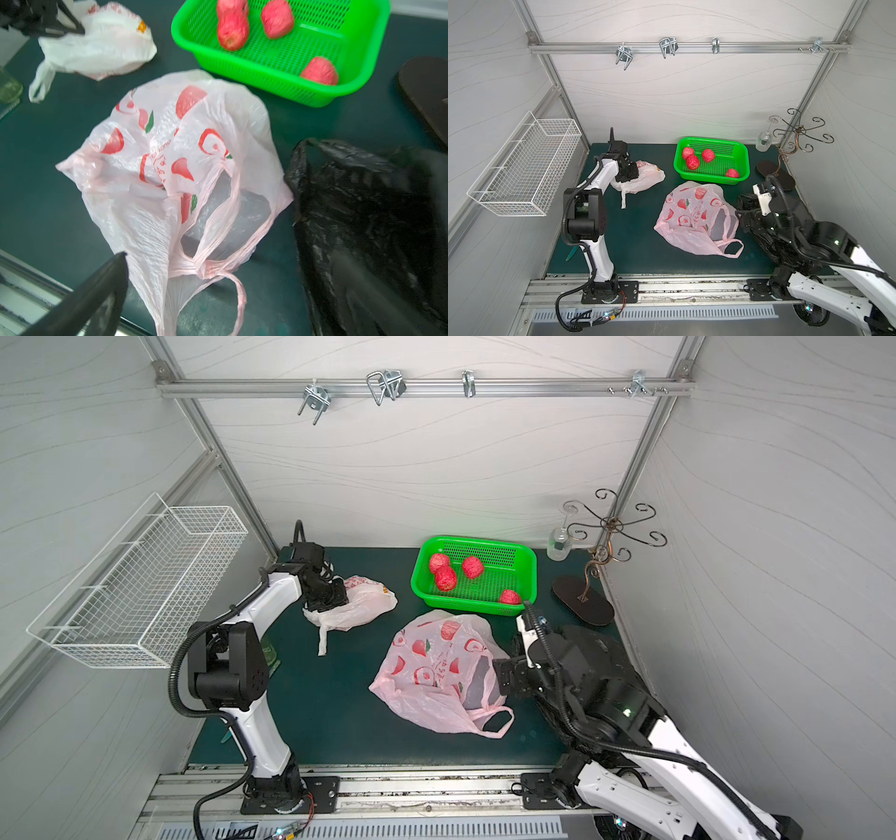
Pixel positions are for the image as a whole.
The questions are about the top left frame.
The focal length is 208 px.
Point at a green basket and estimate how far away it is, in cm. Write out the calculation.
Pixel: (374, 14)
Edges: (186, 1), (378, 55)
Size in the image = √((378 − 186)² + (55 − 1)²) = 199 px
Real size ≈ 36.9 cm
Depth = focal length × real size ÷ size in the image = 208 × 36.9 ÷ 199 = 38.6 cm
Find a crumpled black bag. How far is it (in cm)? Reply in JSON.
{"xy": [374, 222], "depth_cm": 31.4}
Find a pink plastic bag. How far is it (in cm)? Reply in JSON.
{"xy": [164, 158], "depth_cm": 29.1}
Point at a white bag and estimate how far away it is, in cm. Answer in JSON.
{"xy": [104, 46], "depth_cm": 43.4}
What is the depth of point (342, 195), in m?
0.336
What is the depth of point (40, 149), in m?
0.449
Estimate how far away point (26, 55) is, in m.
0.575
